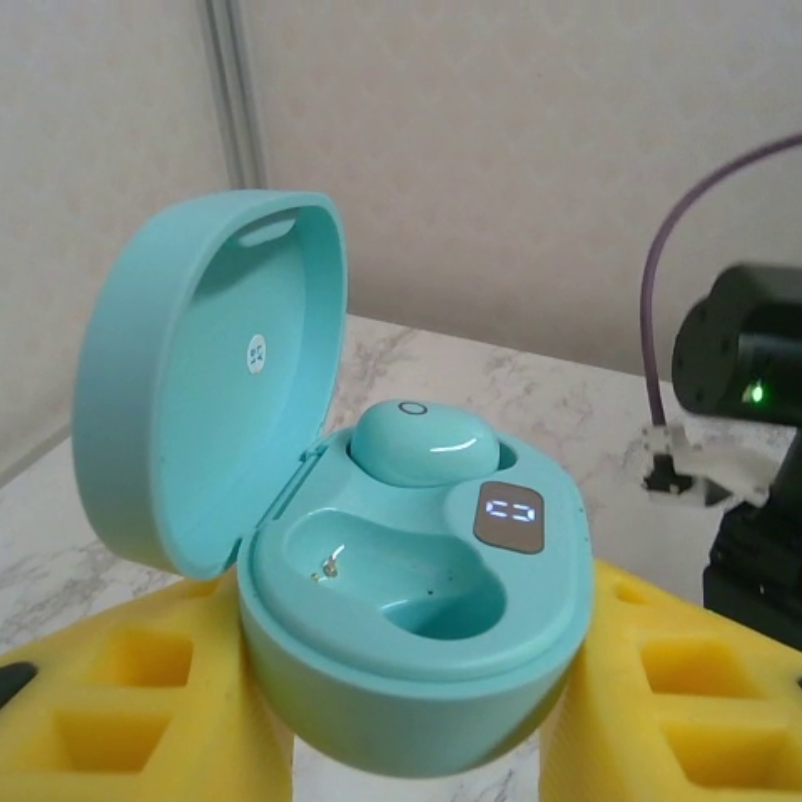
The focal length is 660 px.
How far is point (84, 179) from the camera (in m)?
0.637
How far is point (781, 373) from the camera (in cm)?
28.3
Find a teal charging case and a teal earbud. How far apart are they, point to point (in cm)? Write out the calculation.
Teal charging case: at (406, 547), depth ≈ 8.6 cm
Teal earbud: at (425, 460), depth ≈ 9.9 cm
Difference across the image ≈ 1.1 cm
Depth difference = 9.9 - 8.6 = 1.3 cm
Distance = √(difference across the image² + depth difference²) = √(1.1² + 1.3²) = 1.7 cm
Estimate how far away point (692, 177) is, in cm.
64.6
